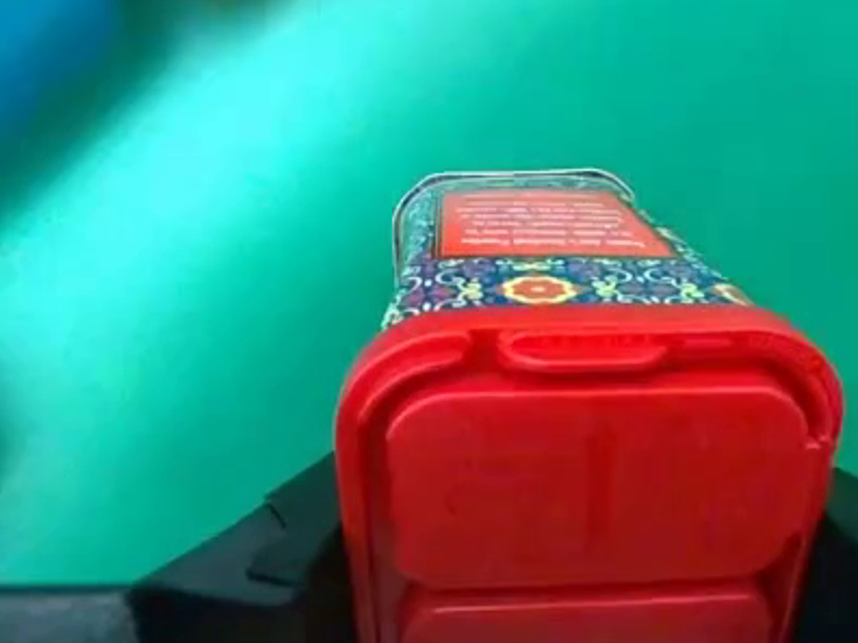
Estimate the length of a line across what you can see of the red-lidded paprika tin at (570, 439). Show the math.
Physical size ≈ 4.6 cm
Endpoints: (336, 439), (837, 439)
Size in pixels = 837 - 336 = 501 px
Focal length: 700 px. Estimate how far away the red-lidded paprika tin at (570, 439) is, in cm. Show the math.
Distance = focal length * physical size / size in pixels = 700 * 4.6 / 501 = 6.4 cm
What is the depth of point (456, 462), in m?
0.063
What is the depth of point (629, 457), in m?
0.063
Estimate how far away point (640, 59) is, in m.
0.275
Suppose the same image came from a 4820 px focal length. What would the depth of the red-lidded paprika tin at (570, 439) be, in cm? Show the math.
Distance = focal length * physical size / size in pixels = 4820 * 4.6 / 501 = 44.3 cm
